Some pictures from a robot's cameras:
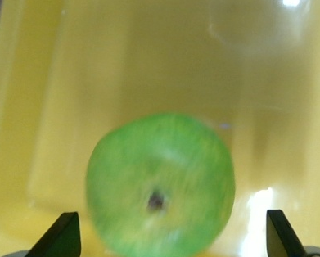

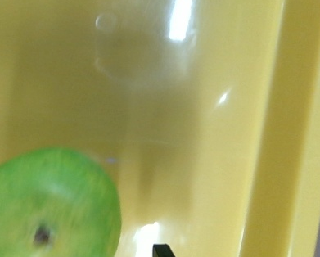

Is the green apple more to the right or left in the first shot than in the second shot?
right

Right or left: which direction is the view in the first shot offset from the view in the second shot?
left

